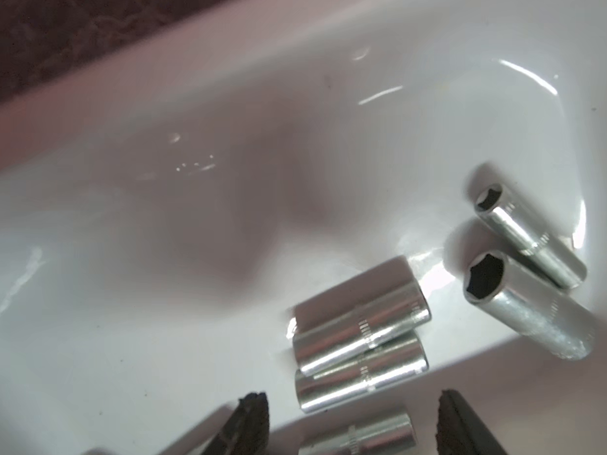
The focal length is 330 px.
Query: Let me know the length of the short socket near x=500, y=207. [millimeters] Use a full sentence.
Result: Physically, the short socket near x=500, y=207 is about 46mm in length.
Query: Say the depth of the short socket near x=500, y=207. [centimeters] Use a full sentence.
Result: From the lens, the short socket near x=500, y=207 is about 10.4cm away.
